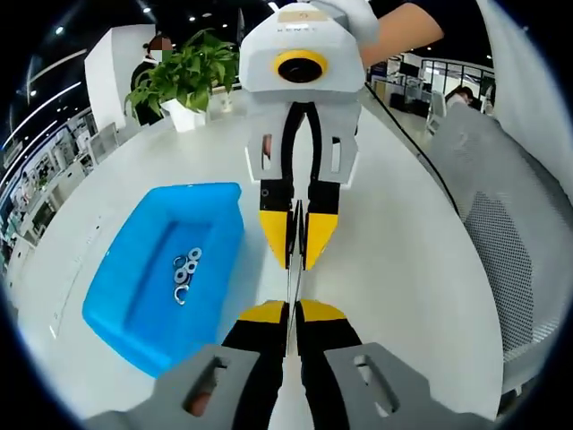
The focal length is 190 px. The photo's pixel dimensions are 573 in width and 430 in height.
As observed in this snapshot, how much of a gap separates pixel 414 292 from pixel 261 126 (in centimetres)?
18.7

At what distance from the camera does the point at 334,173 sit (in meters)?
0.12

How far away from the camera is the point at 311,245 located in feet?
0.44

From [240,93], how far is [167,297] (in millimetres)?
1392

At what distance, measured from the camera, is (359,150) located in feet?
1.06

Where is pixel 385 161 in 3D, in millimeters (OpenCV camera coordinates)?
(166, -95, 291)

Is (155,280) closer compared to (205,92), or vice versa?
(155,280)

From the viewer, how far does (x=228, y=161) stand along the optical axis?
1.031 ft

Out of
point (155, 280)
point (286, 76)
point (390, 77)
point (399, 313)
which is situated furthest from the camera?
point (390, 77)

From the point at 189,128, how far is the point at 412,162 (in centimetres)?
64.4

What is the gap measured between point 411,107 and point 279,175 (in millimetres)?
5553

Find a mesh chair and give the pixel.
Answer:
(501, 233)

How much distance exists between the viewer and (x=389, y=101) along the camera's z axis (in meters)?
3.86

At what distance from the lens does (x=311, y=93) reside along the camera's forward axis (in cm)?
10.7

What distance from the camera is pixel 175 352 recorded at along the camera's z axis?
64 mm

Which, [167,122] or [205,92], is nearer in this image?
[205,92]

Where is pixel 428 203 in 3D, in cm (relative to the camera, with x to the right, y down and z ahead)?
(19.0, -1.7, 21.0)

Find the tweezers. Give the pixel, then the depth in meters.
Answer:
(292, 282), 0.151 meters

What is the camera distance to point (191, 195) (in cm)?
17.6

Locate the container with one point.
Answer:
(134, 296)
